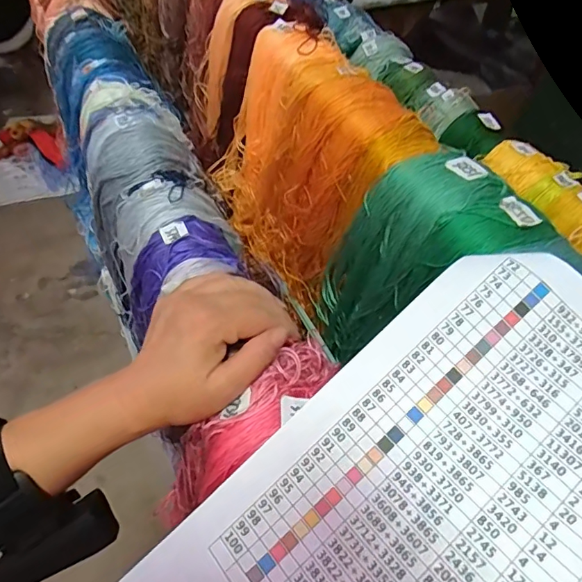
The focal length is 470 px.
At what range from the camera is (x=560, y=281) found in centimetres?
24.4

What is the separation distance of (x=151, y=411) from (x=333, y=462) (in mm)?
107

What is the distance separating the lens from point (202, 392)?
0.871 feet

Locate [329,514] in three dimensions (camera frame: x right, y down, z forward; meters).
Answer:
(0.018, 0.106, 0.223)

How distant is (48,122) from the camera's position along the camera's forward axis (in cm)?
211.3

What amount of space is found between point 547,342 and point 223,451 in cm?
18.0

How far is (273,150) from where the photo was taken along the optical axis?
0.495 m

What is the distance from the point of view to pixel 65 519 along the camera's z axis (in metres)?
0.284

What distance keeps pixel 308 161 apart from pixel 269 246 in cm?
14.0

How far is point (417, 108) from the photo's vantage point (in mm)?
586

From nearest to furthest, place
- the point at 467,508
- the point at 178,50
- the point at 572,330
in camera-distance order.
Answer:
1. the point at 467,508
2. the point at 572,330
3. the point at 178,50

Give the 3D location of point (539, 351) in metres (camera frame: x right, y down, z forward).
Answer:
(0.126, 0.031, 0.238)

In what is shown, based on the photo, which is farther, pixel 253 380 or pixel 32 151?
pixel 32 151

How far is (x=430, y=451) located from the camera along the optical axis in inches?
9.00

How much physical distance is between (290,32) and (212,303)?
0.323m

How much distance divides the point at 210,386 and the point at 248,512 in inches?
2.75

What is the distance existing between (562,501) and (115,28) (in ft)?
2.196

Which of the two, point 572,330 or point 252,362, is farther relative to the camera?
point 252,362

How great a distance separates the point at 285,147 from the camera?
0.473 meters

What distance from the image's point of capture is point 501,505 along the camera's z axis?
21.3 centimetres

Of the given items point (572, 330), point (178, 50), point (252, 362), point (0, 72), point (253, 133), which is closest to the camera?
point (572, 330)

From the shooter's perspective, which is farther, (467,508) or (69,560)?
(69,560)

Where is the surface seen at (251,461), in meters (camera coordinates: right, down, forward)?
(-0.020, 0.086, 0.237)
